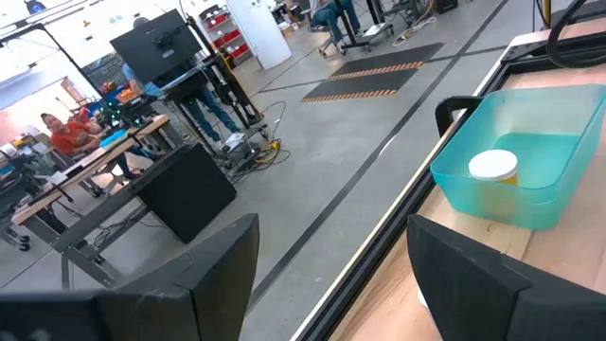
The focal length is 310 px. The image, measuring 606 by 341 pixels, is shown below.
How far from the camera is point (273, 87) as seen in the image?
193.09 inches

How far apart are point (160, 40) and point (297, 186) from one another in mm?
1753

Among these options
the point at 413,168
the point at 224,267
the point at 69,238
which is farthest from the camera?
the point at 69,238

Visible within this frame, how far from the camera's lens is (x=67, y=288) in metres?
2.65

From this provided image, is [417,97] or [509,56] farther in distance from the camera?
[417,97]

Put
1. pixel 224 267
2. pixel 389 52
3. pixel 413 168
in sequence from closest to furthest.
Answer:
pixel 224 267
pixel 413 168
pixel 389 52

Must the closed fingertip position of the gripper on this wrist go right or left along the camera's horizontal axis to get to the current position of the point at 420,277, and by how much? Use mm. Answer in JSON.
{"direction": "right", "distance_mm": 25}

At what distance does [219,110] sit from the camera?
10.491 ft

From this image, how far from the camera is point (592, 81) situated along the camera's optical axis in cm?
44.7

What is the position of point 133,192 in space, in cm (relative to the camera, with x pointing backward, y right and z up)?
(-214.9, -121.1, -13.7)

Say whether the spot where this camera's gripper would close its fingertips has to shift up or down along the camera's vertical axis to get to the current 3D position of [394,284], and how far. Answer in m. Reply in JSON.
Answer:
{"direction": "down", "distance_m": 0.105}

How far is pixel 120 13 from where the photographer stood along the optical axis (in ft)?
14.12

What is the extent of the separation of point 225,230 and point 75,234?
277.9cm

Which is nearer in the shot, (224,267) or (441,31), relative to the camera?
(224,267)

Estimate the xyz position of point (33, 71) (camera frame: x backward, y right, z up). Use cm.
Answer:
(-352.3, -316.0, 118.1)

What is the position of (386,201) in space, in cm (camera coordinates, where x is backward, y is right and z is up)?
(-170.9, 45.2, -15.6)

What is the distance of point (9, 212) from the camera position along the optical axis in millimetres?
2265

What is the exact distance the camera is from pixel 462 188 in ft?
1.11

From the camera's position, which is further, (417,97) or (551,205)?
(417,97)

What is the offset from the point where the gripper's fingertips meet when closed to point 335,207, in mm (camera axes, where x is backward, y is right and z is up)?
(-1767, 173, -192)

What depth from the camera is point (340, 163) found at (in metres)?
2.26

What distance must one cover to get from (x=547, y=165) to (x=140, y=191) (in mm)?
2259

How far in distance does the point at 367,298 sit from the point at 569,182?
0.24 meters

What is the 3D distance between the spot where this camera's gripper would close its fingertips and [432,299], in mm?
38

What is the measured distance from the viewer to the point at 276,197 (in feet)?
7.59

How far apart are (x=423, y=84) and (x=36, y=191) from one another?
3190 mm

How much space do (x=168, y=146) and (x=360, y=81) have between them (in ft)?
6.85
